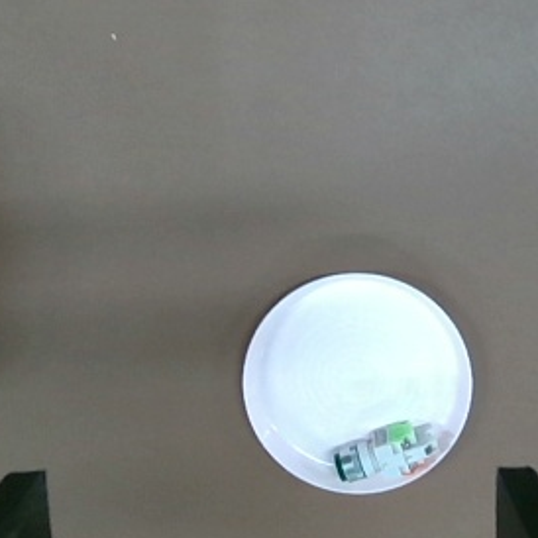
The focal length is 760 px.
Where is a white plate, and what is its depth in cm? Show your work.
Pixel: (354, 356)
Opposite edges: (244, 383), (470, 383)
Size in pixels = 470 - 244 = 226 px
True size: about 18.3 cm
Distance from the camera = focal length * true size / size in pixels = 760 * 18.3 / 226 = 61.5 cm
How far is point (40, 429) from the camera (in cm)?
64.3
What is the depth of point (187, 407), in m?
0.636
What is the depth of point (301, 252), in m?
0.617
